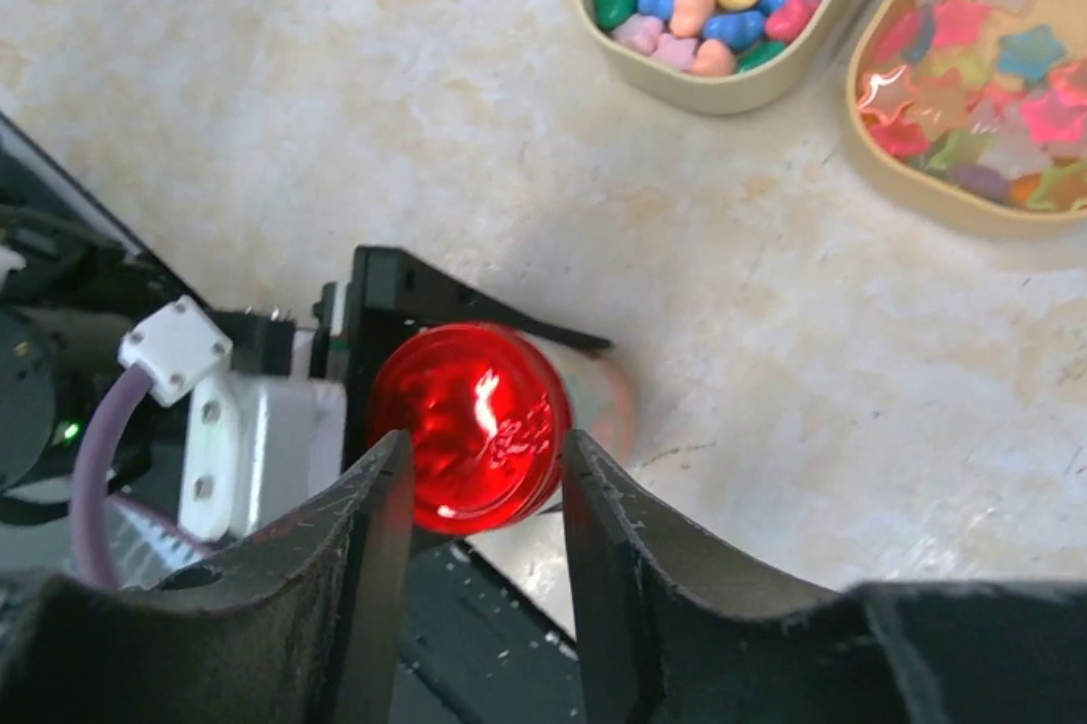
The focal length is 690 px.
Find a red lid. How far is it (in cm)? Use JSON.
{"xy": [469, 390], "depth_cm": 20.3}
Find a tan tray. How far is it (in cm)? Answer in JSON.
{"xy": [1086, 3], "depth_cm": 24.9}
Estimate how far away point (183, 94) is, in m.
0.42
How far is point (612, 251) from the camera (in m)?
0.32
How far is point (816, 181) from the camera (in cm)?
28.5
